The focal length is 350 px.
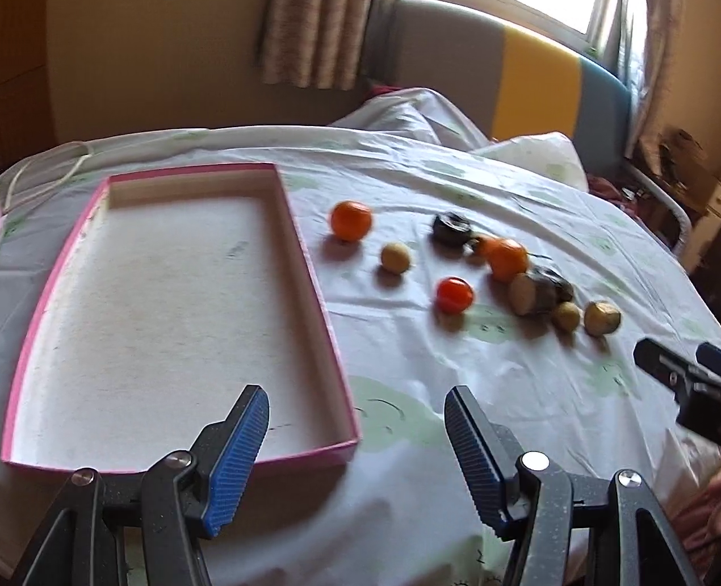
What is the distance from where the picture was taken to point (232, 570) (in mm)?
114

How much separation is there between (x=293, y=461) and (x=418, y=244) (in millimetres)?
254

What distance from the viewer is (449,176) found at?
1.646ft

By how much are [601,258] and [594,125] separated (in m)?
1.15

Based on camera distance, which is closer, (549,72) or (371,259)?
(371,259)

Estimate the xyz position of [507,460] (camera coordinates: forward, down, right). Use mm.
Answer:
(73, 41, 36)

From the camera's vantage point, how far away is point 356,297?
0.27m

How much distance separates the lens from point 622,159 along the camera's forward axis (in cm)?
118.8

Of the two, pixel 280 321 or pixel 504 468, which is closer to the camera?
pixel 504 468

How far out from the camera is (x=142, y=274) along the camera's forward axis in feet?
0.80

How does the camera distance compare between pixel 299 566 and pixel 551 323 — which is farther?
pixel 551 323

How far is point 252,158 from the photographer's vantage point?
439 mm

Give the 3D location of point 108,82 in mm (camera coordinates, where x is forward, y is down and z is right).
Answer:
(970, -890, -1049)

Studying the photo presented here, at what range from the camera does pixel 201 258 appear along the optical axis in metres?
0.27

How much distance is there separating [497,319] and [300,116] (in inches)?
45.86

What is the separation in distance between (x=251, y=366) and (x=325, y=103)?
1.18 m

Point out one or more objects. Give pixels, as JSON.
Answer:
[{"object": "tray", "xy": [51, 322]}]

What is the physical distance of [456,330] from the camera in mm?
258
